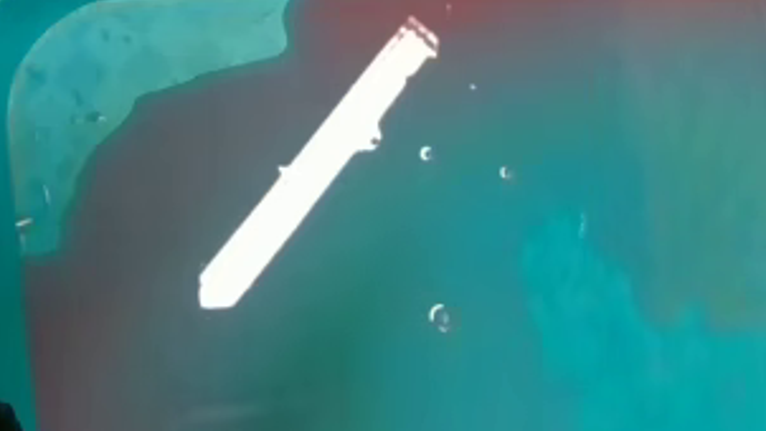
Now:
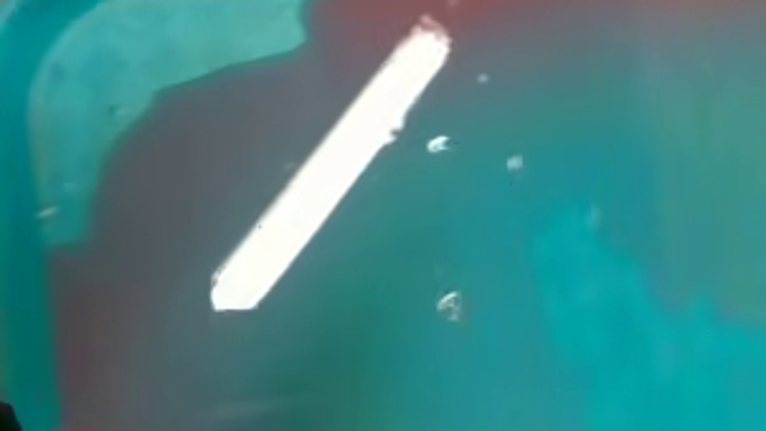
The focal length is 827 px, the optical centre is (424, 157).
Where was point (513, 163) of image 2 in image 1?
[503, 173]
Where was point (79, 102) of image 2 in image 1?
[58, 108]
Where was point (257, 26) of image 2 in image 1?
[241, 31]
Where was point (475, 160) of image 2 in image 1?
[460, 167]
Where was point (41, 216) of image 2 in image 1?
[18, 226]
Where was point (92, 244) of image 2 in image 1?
[71, 254]
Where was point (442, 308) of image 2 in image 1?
[431, 319]
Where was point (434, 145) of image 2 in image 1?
[421, 155]
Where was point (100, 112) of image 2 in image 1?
[79, 119]
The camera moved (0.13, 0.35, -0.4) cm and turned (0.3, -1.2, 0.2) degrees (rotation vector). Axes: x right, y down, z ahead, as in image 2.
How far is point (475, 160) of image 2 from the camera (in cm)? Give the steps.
In image 1: (460, 167)
Lens distortion: small
Corrected for the turn = (460, 167) rotated by (-0.3, 1.2, -0.2) degrees = (477, 171)
Shift in y = 171 - 160 = 11 px
Pixels from centre = 171 - 157 = 14 px
Depth = (focal length * move down - pixels from centre * move ahead) / shift = (827 * 0.35 - 14 * (-0.4)) / 11 = (289.45 - (-5.6)) / 11 = 295.05 / 11 = 26.8 cm
